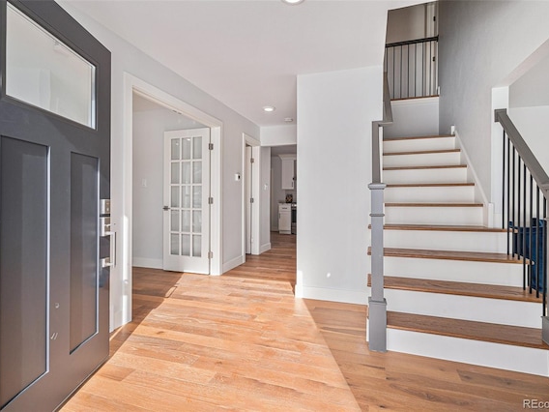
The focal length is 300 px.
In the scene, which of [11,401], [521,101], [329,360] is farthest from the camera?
[521,101]

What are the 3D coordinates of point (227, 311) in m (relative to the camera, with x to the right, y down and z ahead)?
(-0.43, 0.97, 2.80)

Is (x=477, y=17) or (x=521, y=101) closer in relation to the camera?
(x=477, y=17)

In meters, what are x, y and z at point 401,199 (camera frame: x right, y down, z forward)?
(1.36, -0.07, 3.23)

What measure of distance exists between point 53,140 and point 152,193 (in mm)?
3238

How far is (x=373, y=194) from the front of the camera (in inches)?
83.3

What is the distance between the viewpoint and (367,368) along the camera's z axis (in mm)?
1855

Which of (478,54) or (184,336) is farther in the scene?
(478,54)

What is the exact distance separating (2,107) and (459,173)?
368cm

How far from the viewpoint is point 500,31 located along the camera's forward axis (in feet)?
8.32

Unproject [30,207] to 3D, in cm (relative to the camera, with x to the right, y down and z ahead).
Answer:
(-108, 1, 135)

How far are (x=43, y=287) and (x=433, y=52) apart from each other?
617 centimetres

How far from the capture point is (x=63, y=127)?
4.94 feet

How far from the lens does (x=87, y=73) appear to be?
1.74 metres

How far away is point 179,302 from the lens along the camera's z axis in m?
3.06

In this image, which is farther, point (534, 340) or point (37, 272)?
point (534, 340)

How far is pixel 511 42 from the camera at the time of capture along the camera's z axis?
235 cm

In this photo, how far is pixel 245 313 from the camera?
2750 mm

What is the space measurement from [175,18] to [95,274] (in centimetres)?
181

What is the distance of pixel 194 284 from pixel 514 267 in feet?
10.3

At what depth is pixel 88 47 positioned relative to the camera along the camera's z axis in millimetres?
1674

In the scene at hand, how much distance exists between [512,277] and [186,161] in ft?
12.5

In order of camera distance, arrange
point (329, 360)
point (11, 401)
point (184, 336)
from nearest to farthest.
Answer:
point (11, 401) < point (329, 360) < point (184, 336)
